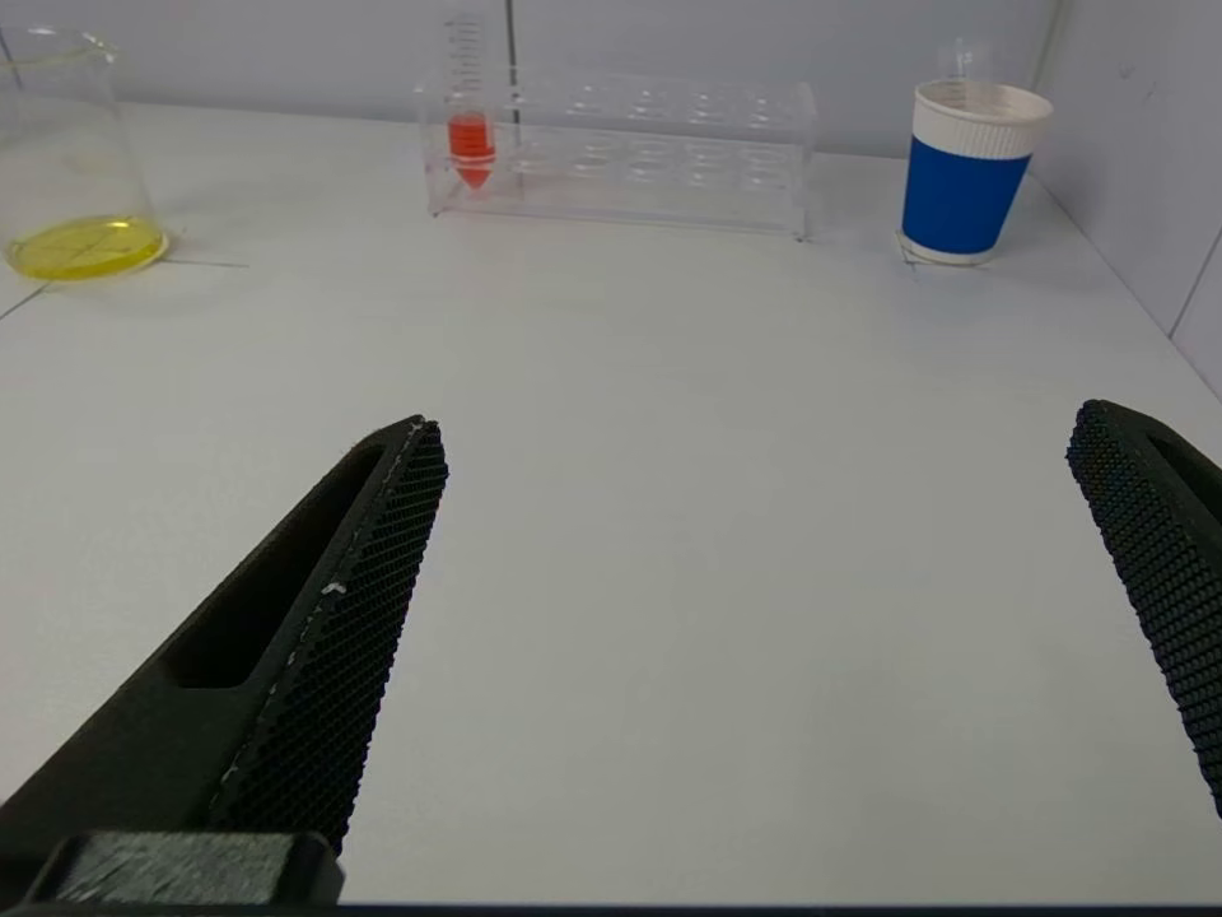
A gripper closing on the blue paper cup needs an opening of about 0.063 meters.
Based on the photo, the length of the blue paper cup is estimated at 0.108 meters.
